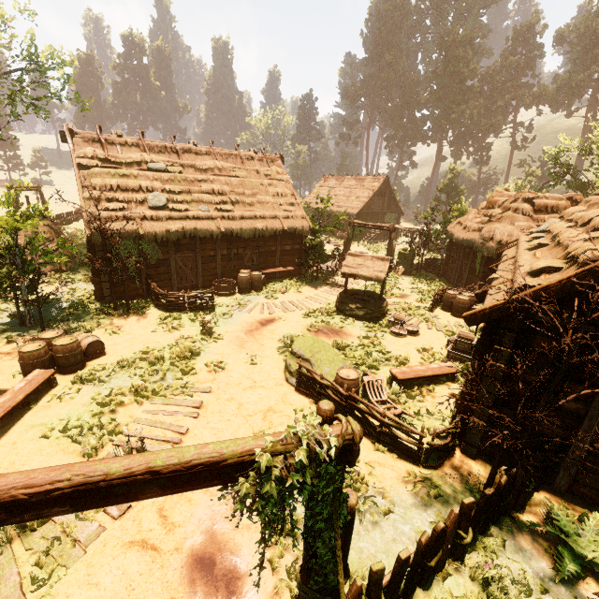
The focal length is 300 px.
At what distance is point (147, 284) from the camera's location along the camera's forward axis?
15.4m

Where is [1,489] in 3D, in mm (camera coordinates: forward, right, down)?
(2219, -2208, 1404)

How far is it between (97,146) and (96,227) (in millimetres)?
5669

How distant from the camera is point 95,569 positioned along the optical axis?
474cm

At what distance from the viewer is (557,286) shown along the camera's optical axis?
5.46 meters

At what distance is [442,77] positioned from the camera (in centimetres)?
5066

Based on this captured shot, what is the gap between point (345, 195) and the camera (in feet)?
131

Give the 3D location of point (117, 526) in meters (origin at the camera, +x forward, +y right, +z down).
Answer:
(5.39, -3.28, 4.09)

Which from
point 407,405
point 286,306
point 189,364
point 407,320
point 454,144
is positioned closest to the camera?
point 407,405

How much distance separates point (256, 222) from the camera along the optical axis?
1800cm

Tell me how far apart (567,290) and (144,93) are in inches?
3753

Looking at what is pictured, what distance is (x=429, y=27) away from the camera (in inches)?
2486

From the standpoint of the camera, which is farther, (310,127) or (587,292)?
(310,127)

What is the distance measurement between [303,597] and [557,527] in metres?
4.94

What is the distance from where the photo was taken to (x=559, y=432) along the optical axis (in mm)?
6211

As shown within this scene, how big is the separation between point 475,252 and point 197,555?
61.5ft

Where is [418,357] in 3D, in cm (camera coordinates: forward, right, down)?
(1138, 454, 222)

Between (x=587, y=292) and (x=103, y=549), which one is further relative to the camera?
(x=587, y=292)

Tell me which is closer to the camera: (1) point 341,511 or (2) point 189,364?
(1) point 341,511

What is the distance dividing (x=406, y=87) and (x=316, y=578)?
230 ft

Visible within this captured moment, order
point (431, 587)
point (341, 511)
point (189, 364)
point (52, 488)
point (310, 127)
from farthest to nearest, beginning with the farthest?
point (310, 127), point (189, 364), point (431, 587), point (341, 511), point (52, 488)

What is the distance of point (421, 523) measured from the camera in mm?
5543

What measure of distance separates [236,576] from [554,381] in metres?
6.14
